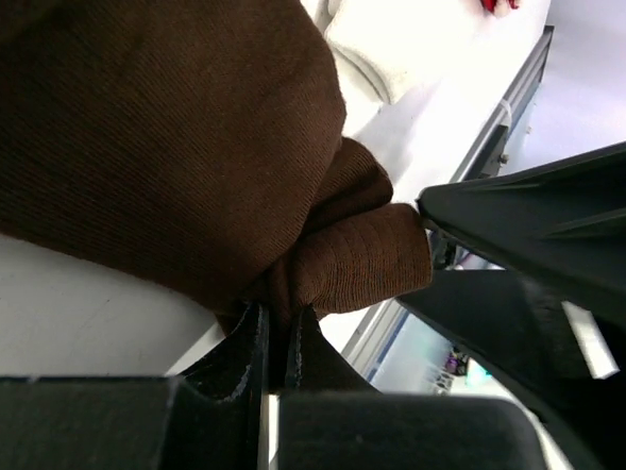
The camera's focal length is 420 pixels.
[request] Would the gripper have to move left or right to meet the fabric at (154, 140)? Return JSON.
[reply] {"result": "left"}
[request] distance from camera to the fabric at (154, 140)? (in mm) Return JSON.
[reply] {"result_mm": 90}
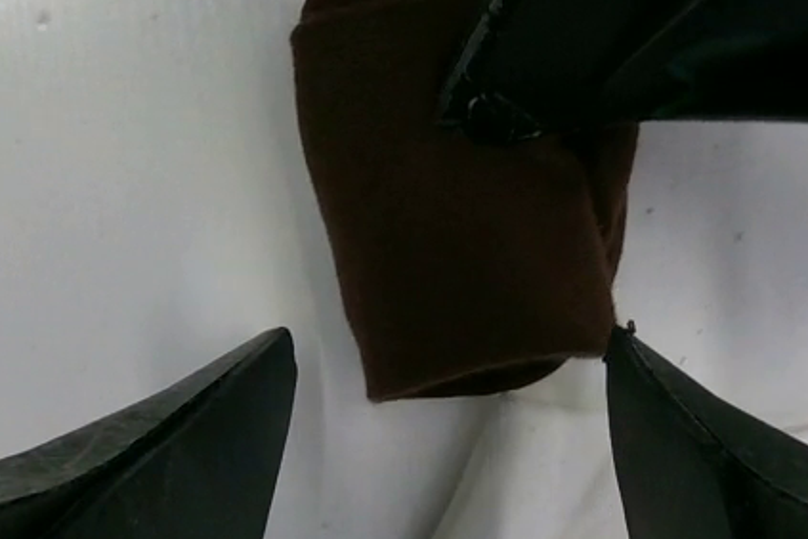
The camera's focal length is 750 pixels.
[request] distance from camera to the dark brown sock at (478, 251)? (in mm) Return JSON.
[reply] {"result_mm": 154}
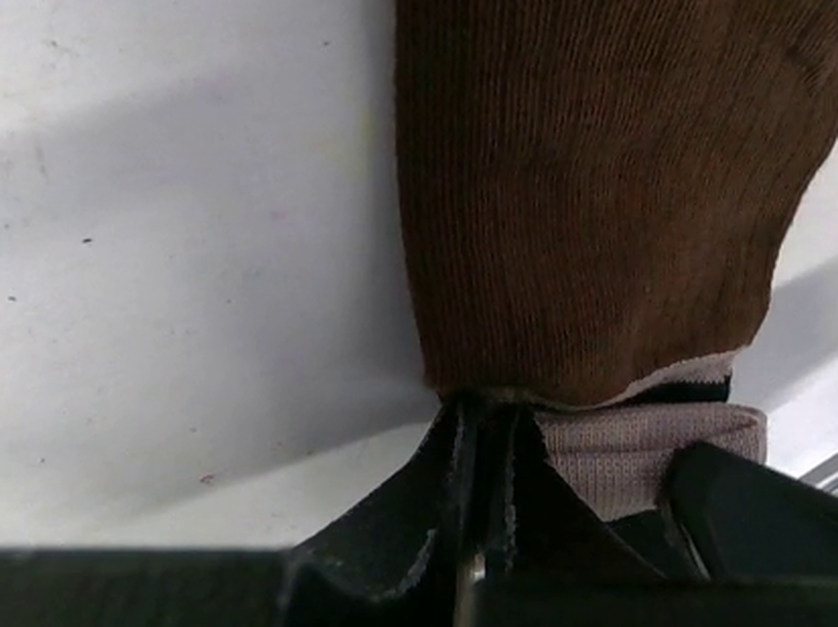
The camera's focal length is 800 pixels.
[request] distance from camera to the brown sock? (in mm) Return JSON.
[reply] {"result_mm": 101}
